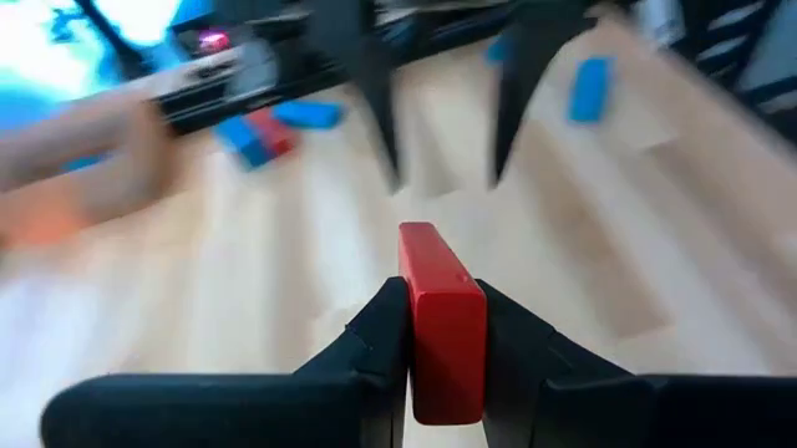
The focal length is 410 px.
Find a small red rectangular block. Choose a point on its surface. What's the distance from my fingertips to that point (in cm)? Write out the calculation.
Where the fingertips would meet: at (439, 298), depth ~ 11.0 cm
Small red rectangular block: at (446, 296), depth ~ 7.8 cm
Forward = object depth - fingertip depth = 7.8 - 11.0 = -3.2 cm
Right of the fingertips ~ -0.2 cm
Down from the fingertips ~ -0.6 cm
Total distance = sqrt(forward**2 + right**2 + down**2) = sqrt((-3.2)**2 + (-0.2)**2 + (-0.6)**2) = 3.3 cm
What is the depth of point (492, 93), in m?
0.402
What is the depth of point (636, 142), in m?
0.324
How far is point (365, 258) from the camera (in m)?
0.317
